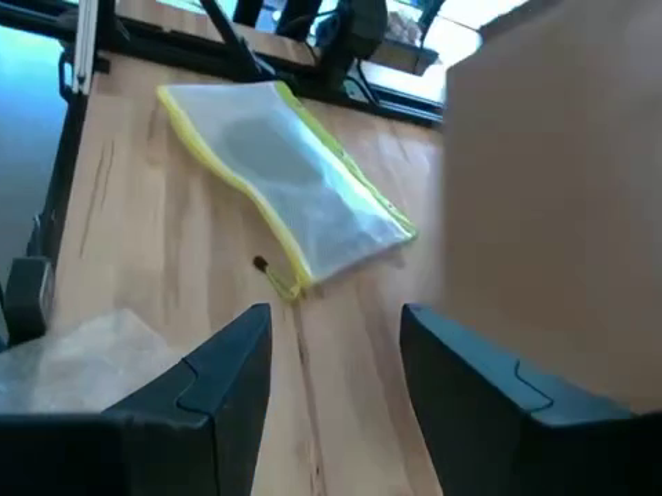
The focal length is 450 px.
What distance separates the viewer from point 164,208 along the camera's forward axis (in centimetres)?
48.6

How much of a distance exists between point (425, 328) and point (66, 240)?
1.394 feet

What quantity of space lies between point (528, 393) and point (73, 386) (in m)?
0.363

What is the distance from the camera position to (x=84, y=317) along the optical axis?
376mm

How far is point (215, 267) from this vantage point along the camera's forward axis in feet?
1.533

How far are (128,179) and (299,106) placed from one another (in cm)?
31.1

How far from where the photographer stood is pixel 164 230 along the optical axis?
18.43 inches

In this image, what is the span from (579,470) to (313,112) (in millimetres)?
726

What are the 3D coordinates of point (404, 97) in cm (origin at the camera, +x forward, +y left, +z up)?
(87.0, -14.1, 29.2)

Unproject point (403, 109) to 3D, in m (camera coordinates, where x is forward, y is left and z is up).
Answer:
(0.838, -0.133, 0.258)

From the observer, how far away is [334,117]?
746 millimetres

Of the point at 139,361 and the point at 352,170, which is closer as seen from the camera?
the point at 139,361

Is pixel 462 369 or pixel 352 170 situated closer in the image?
pixel 462 369

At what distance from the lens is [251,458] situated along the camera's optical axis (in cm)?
7.8

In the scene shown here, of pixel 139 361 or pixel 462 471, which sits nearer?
pixel 462 471

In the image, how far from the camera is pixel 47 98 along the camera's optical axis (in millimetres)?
539

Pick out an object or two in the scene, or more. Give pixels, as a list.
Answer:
- box (589, 207)

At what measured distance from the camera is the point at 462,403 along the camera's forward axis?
0.252 ft
